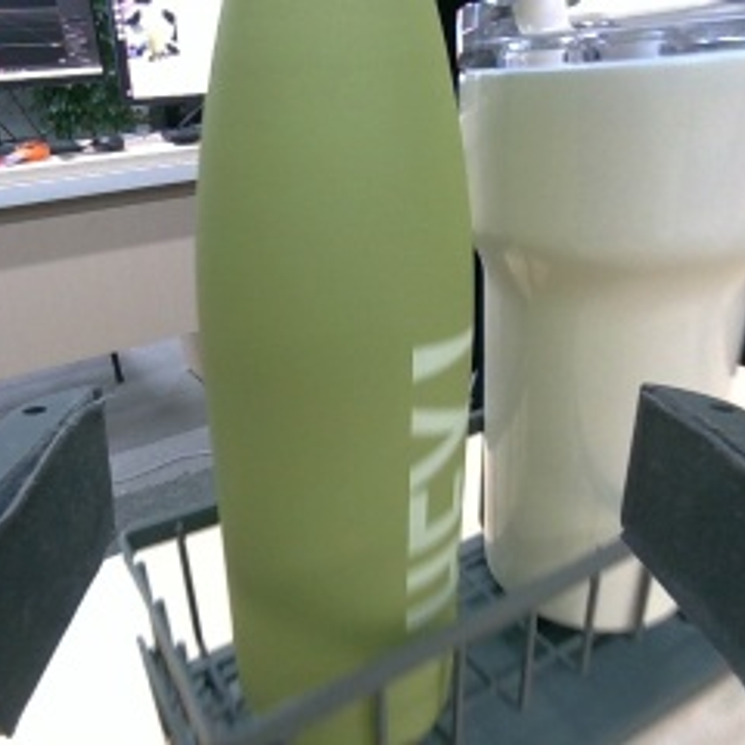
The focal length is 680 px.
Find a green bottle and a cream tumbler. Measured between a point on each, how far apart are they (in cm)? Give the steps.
Green bottle: at (333, 358), depth ≈ 14.2 cm
Cream tumbler: at (631, 265), depth ≈ 18.0 cm
Difference across the image ≈ 8.5 cm
Depth difference = 18.0 − 14.2 = 3.8 cm
Distance = √(difference across the image² + depth difference²) = √(8.5² + 3.8²) = 9.3 cm
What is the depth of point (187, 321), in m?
1.589
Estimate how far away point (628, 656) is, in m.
0.269
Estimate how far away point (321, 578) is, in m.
0.167
